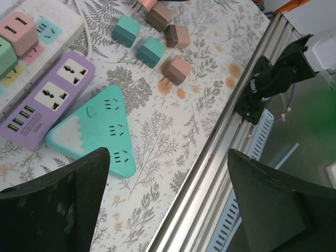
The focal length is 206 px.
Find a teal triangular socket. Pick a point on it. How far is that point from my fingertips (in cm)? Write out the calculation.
Where the fingertips would meet: pixel (168, 152), depth ~ 14.9 cm
Teal triangular socket: pixel (97, 128), depth ~ 30.2 cm
Ahead = object depth - fingertip depth = 30.2 - 14.9 = 15.3 cm
Right of the fingertips ~ -10.3 cm
Down from the fingertips ~ -1.5 cm
Total distance = sqrt(ahead**2 + right**2 + down**2) = sqrt(15.3**2 + (-10.3)**2 + (-1.5)**2) = 18.5 cm
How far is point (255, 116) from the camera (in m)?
0.489
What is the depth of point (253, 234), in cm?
10.3
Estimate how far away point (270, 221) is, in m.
0.084
